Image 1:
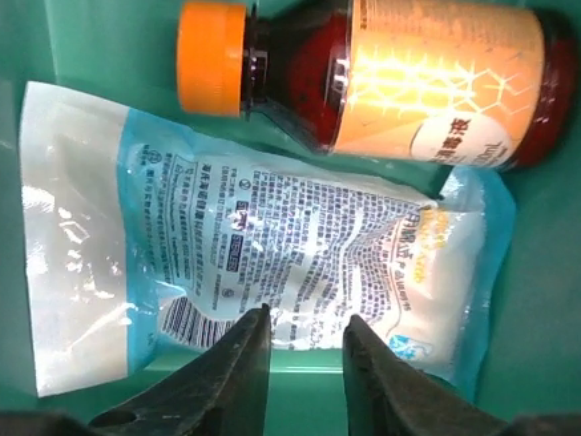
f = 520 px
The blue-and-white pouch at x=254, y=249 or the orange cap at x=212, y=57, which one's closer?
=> orange cap
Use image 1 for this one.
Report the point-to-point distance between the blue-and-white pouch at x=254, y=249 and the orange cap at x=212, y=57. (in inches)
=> 2.3
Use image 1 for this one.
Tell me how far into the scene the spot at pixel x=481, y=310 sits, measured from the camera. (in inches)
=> 6.9
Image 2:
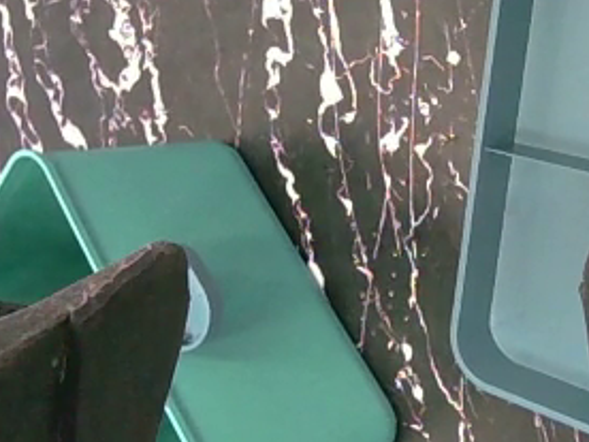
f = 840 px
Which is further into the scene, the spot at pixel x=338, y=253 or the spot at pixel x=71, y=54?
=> spot at pixel x=71, y=54
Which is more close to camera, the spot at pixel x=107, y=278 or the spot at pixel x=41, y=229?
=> spot at pixel x=107, y=278
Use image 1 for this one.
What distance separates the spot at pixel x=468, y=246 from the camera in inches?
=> 6.7
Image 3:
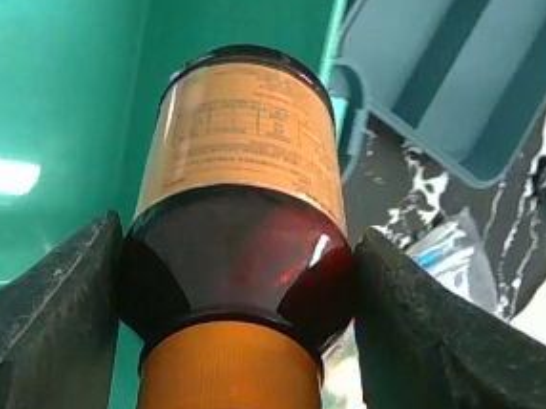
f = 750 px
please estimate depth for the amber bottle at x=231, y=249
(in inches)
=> 4.7
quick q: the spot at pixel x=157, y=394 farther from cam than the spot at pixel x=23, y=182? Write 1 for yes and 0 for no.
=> 0
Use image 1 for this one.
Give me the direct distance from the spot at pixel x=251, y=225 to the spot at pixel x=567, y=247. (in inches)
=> 3.5
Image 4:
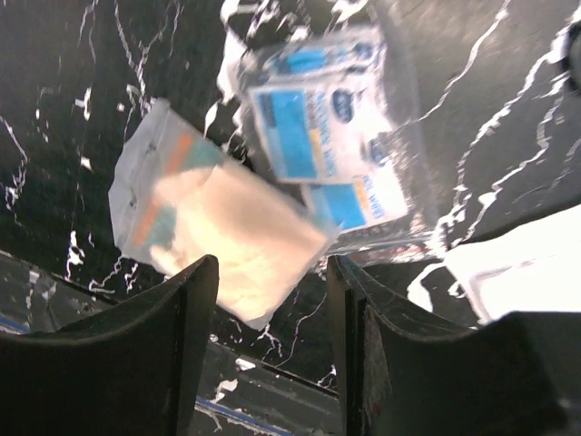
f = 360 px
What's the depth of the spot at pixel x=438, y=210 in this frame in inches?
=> 7.3
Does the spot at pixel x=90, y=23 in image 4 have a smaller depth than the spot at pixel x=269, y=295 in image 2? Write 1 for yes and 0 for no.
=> 1
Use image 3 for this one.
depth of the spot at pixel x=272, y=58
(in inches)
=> 6.3
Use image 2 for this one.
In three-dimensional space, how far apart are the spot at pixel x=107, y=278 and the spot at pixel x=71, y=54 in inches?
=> 20.2
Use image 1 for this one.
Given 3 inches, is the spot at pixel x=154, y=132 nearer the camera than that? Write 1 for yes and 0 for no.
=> 0
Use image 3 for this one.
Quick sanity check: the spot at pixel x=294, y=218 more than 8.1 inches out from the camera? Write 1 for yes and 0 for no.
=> 0
